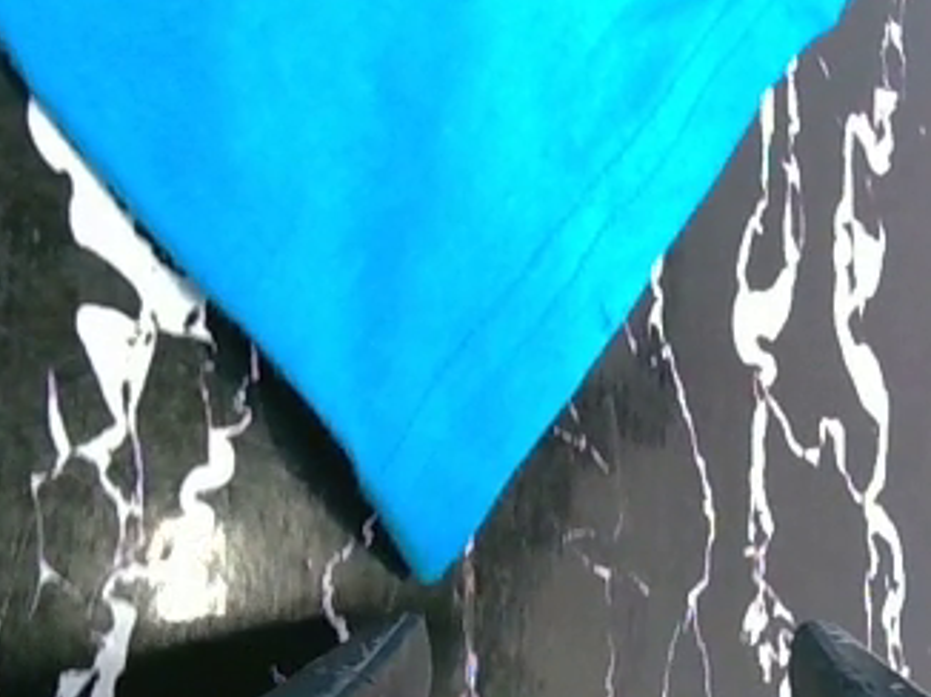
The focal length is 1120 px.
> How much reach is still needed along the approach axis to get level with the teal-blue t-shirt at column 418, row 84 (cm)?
6.1 cm.
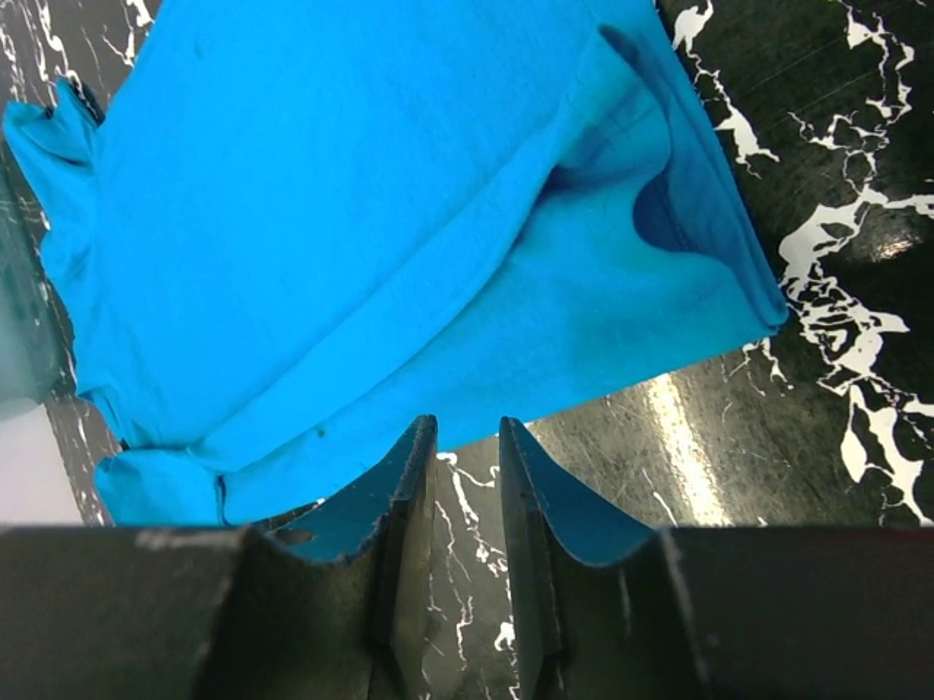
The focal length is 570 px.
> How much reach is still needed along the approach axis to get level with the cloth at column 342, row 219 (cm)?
16.5 cm.
